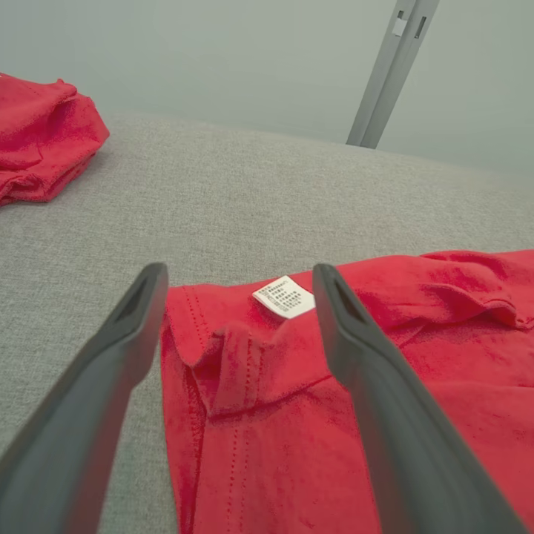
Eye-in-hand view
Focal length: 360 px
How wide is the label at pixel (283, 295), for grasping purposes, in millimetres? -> Close to 24 mm.
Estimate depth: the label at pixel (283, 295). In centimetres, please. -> Depth: 18.8 cm.
